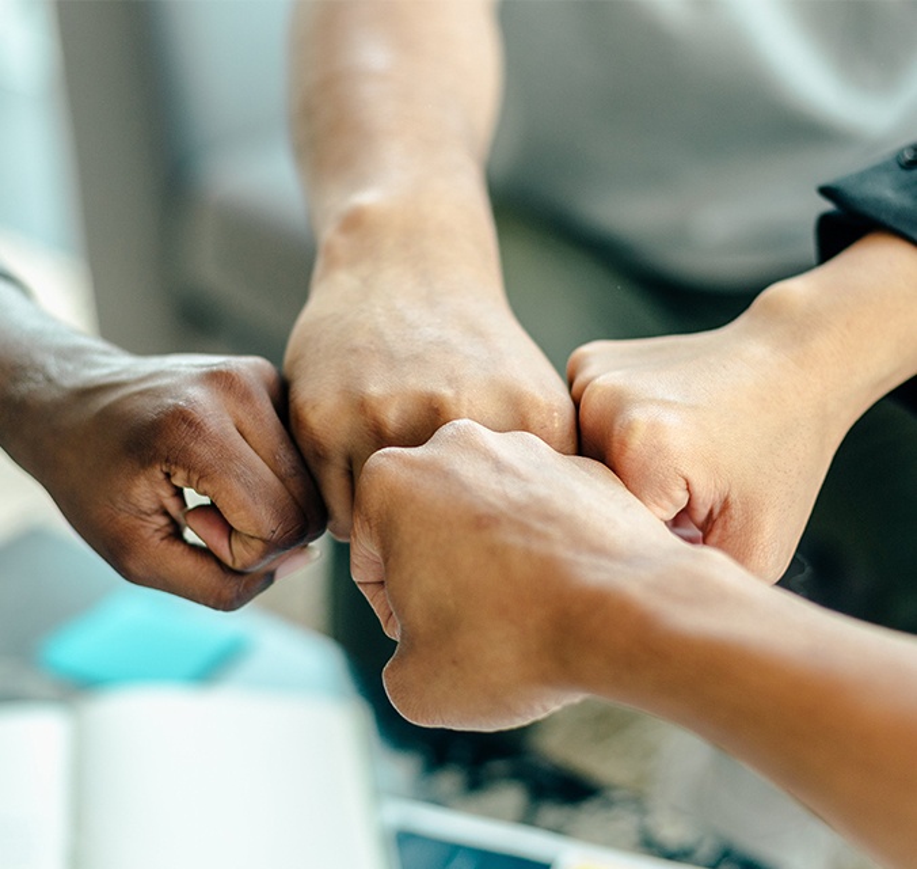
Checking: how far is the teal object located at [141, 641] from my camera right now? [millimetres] 769 millimetres
